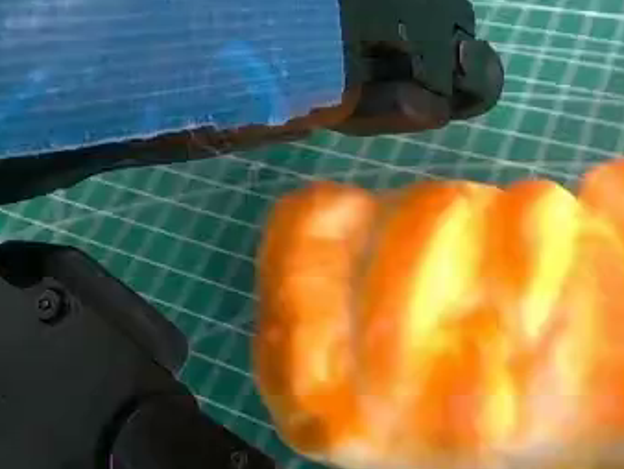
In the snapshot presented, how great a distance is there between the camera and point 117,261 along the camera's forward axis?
0.699ft

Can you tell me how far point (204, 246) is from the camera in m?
0.208

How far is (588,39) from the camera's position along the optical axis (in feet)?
0.684

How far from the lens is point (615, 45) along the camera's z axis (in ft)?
0.673

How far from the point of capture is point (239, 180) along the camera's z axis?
217mm

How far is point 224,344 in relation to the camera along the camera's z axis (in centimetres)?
19.1

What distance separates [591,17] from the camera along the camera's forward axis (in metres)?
0.213

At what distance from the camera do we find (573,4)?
217 mm

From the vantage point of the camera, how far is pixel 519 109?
0.202 metres
